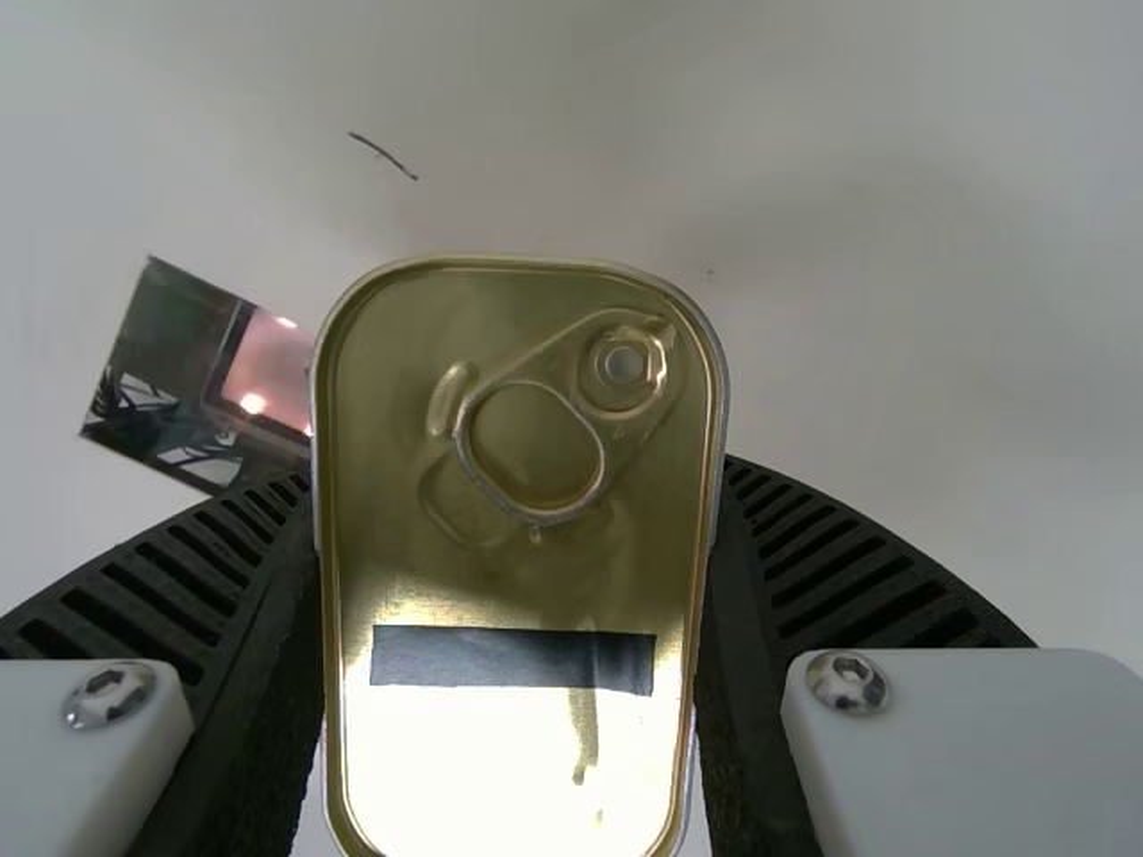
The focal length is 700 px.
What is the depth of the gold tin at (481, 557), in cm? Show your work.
Real span ~ 5.1 cm
Edge pixels: (320, 557), (706, 557)
Span in pixels = 706 - 320 = 386 px
Depth = focal length * real span / span in pixels = 700 * 5.1 / 386 = 9.2 cm
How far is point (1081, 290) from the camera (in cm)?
20.4
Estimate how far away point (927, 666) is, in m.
0.06
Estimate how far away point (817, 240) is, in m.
0.20
